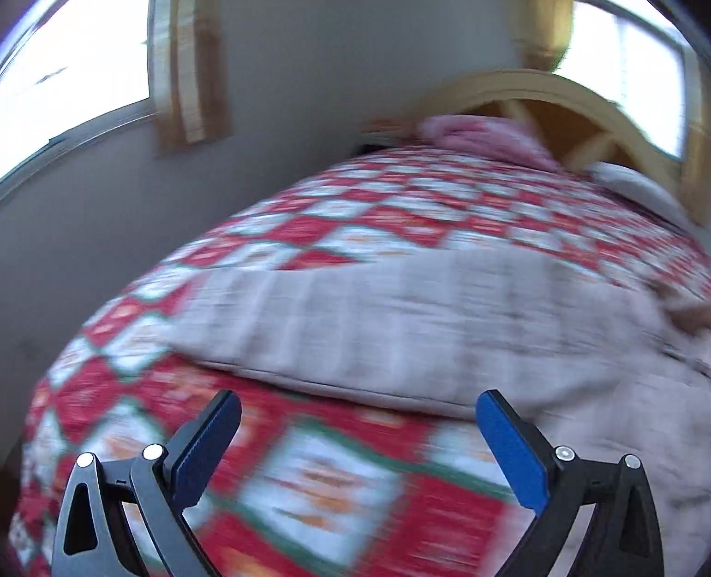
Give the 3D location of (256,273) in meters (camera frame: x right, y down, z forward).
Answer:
(-0.110, -0.017, 0.305)

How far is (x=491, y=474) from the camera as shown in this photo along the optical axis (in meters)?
0.149

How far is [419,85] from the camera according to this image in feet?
4.469

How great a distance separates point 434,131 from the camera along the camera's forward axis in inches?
42.38

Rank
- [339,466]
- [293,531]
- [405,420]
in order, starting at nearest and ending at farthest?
[293,531]
[339,466]
[405,420]

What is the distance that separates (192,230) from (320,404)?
1268 mm

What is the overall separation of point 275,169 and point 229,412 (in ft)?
5.351

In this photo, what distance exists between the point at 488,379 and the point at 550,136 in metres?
1.595

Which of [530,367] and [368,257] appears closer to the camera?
[530,367]

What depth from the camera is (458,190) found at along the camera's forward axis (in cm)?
61.3

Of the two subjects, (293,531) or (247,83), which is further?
(247,83)

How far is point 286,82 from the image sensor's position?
126.7cm

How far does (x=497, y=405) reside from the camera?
88 mm

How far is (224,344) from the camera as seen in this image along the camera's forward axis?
9.12 inches

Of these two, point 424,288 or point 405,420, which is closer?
point 405,420

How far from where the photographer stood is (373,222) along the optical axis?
1.474 ft

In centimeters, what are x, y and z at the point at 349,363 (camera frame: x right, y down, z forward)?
(-0.5, 5.8, 21.6)

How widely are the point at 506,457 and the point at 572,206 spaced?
82.5 cm

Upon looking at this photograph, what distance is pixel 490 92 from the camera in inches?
45.49

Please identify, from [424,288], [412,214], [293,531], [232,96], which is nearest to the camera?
[293,531]

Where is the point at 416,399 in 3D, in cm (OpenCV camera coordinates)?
(4.4, 8.0, 19.1)

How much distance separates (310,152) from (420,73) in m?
0.874

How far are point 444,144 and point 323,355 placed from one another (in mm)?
1141
